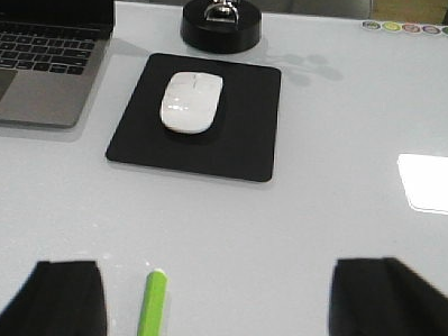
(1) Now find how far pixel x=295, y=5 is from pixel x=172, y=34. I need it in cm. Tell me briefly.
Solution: ~26.9 centimeters
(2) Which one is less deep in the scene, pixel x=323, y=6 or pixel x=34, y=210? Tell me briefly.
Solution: Going with pixel x=34, y=210.
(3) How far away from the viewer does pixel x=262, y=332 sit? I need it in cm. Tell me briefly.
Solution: Maybe 41.0 centimeters.
